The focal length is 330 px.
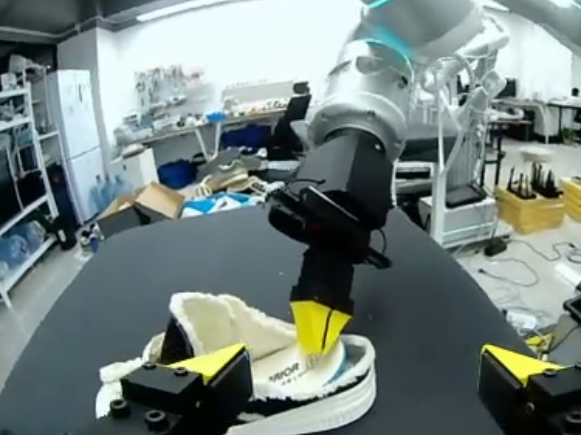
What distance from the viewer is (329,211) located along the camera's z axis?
24.8cm

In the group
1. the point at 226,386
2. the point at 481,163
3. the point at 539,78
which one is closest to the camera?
the point at 226,386

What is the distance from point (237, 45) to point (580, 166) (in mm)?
5042

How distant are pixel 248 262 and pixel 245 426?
1.022 ft

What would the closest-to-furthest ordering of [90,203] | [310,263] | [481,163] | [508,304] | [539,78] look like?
1. [310,263]
2. [508,304]
3. [481,163]
4. [90,203]
5. [539,78]

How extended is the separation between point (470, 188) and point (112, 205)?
79.44 inches

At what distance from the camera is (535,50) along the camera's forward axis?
3.90 metres

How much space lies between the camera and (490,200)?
166.4 centimetres

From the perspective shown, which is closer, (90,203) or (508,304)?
(508,304)

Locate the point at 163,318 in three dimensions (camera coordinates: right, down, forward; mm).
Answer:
(-178, 130, 408)

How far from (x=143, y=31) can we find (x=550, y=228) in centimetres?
563.9

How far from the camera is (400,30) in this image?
0.27 m

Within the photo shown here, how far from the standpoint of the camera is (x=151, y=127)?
14.123 ft

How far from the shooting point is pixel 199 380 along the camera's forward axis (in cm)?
7.9

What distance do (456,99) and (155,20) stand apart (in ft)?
14.88

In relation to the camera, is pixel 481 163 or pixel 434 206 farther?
pixel 481 163

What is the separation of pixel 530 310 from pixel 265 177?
56.19 inches

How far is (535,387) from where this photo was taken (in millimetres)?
51

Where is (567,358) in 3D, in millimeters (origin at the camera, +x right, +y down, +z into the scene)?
(865, 461, 697)

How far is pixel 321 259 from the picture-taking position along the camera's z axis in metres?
0.25

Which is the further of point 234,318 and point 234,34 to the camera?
point 234,34

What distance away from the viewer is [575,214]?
1.83 meters

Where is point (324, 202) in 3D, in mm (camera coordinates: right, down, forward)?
(26, -12, 247)
